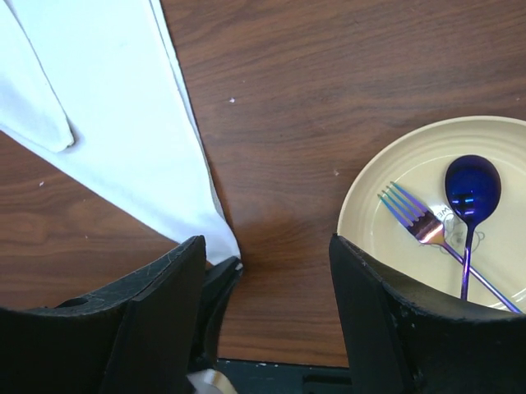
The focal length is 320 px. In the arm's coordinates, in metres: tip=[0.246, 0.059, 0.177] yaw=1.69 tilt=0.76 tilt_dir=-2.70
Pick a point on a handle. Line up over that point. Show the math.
Handle: at (445, 245)
Where the gripper would land: (318, 193)
Offset right in the image ≈ 0.106 m
Offset up in the image ≈ -0.037 m
Image right, in the arm's axes = (cos(yaw), sin(yaw)) = (cos(1.69), sin(1.69)) = (-0.119, 0.993)
Image up, in the arm's axes = (-sin(yaw), cos(yaw)) = (-0.993, -0.119)
Move = offset right × image right + offset up × image up = 0.106 × (-0.119, 0.993) + (-0.037) × (-0.993, -0.119) = (0.024, 0.110) m
New position = tip + move = (0.246, 0.059) + (0.024, 0.110) = (0.270, 0.169) m
Length of the move = √(0.024² + 0.110²) = 0.113 m
Already lined up (within 0.02 m)? 0.113 ≥ 0.02, so no
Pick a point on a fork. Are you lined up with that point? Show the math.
Fork: at (419, 221)
Where the gripper would land: (318, 193)
Offset right in the image ≈ 0.086 m
Offset up in the image ≈ -0.017 m
Image right, in the arm's axes = (cos(yaw), sin(yaw)) = (cos(1.69), sin(1.69)) = (-0.119, 0.993)
Image up, in the arm's axes = (-sin(yaw), cos(yaw)) = (-0.993, -0.119)
Move = offset right × image right + offset up × image up = 0.086 × (-0.119, 0.993) + (-0.017) × (-0.993, -0.119) = (0.007, 0.087) m
New position = tip + move = (0.246, 0.059) + (0.007, 0.087) = (0.253, 0.146) m
Length of the move = √(0.007² + 0.087²) = 0.087 m
Lined up (within 0.02 m)? 0.087 ≥ 0.02, so no
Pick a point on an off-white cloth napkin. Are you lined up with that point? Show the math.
Off-white cloth napkin: at (104, 52)
Where the gripper would land: (318, 193)
Offset right in the image ≈ -0.227 m
Offset up in the image ≈ 0.142 m
Image right, in the arm's axes = (cos(yaw), sin(yaw)) = (cos(1.69), sin(1.69)) = (-0.119, 0.993)
Image up, in the arm's axes = (-sin(yaw), cos(yaw)) = (-0.993, -0.119)
Move = offset right × image right + offset up × image up = -0.227 × (-0.119, 0.993) + 0.142 × (-0.993, -0.119) = (-0.114, -0.242) m
New position = tip + move = (0.246, 0.059) + (-0.114, -0.242) = (0.132, -0.183) m
Length of the move = √((-0.114)² + (-0.242)²) = 0.268 m
Lined up (within 0.02 m)? 0.268 ≥ 0.02, so no
